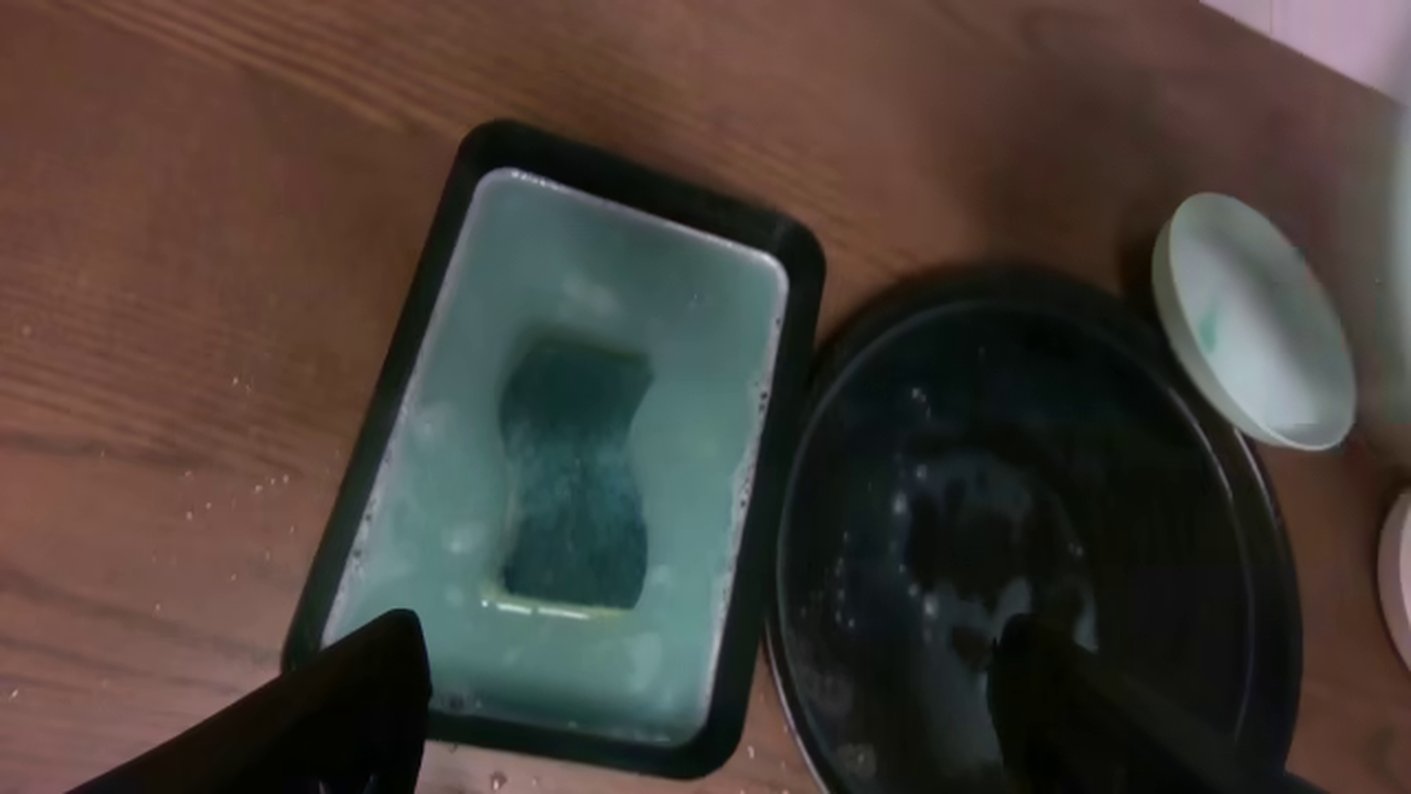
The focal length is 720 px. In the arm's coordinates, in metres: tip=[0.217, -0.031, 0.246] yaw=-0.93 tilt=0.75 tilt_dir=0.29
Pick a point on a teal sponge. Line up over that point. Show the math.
Teal sponge: at (572, 477)
Spot straight below the gripper: (535, 595)
Error right in the picture ≈ 0.013 m
Error up in the picture ≈ 0.054 m
Picture right, in the arm's axes = (cos(yaw), sin(yaw)) = (cos(-0.93), sin(-0.93)) = (0.598, -0.802)
Picture up, in the arm's axes = (-sin(yaw), cos(yaw)) = (0.802, 0.598)
Move = error right × picture right + error up × picture up = 0.013 × (0.598, -0.802) + 0.054 × (0.802, 0.598) = (0.051, 0.022) m
New position = tip + move = (0.217, -0.031) + (0.051, 0.022) = (0.268, -0.009) m
Length of the move = √(0.051² + 0.022²) = 0.056 m
Lined up already (within 0.02 m)? 0.056 ≥ 0.02, so no
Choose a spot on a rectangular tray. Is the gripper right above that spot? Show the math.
Rectangular tray: at (362, 519)
Spot straight below the gripper: (535, 595)
Error right in the picture ≈ -0.076 m
Error up in the picture ≈ 0.032 m
Picture right, in the arm's axes = (cos(yaw), sin(yaw)) = (cos(-0.93), sin(-0.93)) = (0.598, -0.802)
Picture up, in the arm's axes = (-sin(yaw), cos(yaw)) = (0.802, 0.598)
Move = error right × picture right + error up × picture up = -0.076 × (0.598, -0.802) + 0.032 × (0.802, 0.598) = (-0.020, 0.080) m
New position = tip + move = (0.217, -0.031) + (-0.020, 0.080) = (0.197, 0.049) m
Length of the move = √((-0.020)² + 0.080²) = 0.082 m
Lined up (within 0.02 m)? 0.082 ≥ 0.02, so no
